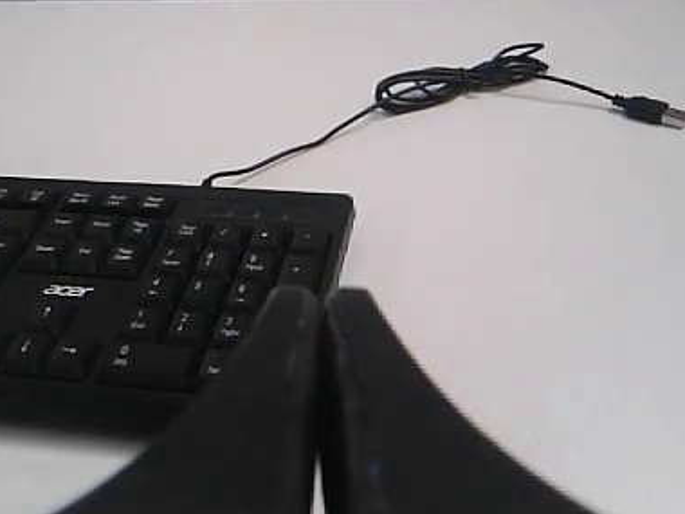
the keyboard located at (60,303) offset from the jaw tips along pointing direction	23.4 centimeters.
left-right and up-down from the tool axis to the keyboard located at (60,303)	Left by 10.5 centimeters; down by 12.1 centimeters.
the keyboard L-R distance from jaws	Left by 10.5 centimeters.
